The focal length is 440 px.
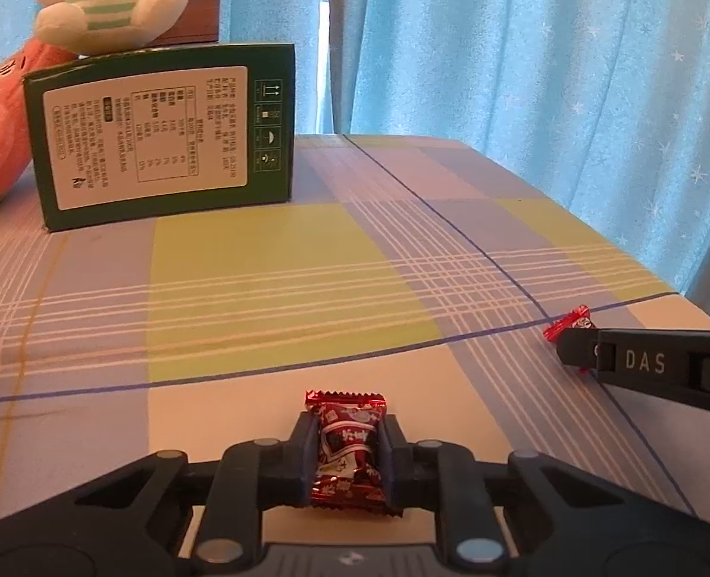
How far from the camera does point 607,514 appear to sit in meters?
0.061

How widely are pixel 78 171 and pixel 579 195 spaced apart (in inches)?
29.58

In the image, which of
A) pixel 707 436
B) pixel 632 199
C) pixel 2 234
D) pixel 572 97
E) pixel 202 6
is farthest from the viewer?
pixel 632 199

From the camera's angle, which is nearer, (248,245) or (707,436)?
(707,436)

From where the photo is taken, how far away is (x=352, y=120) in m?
0.616

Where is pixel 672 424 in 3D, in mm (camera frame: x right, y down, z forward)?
(171, 69, 186)

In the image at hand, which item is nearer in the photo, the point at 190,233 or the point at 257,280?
the point at 257,280

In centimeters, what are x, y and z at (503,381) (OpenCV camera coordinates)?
(7.3, 4.5, 20.7)

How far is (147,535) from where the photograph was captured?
0.190ft

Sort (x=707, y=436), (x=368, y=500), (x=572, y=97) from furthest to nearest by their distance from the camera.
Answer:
(x=572, y=97) > (x=707, y=436) > (x=368, y=500)

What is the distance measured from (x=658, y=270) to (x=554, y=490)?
0.870m

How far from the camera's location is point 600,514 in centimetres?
6.1

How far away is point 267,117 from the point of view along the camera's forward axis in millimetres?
311

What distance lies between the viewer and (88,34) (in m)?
0.244

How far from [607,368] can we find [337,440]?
10.2 centimetres

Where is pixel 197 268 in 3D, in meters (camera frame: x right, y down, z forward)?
(-0.097, -0.013, 0.262)

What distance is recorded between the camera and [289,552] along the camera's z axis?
0.188ft

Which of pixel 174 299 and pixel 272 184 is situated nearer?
pixel 174 299

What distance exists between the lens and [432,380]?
20.3cm

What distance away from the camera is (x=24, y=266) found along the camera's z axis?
0.812 ft

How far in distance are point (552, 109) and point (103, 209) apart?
0.633 m

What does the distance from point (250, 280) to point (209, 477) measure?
18.0 centimetres

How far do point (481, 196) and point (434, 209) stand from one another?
7.3 cm
